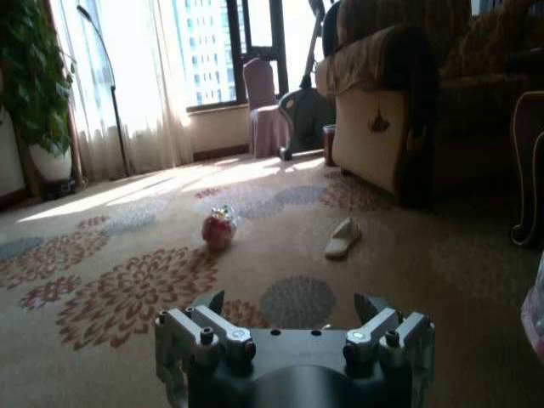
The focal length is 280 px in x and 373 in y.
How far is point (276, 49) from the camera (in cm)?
379.4
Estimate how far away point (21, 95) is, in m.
2.407
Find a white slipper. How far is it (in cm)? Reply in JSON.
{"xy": [346, 234], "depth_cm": 117.8}
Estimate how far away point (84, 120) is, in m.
3.256
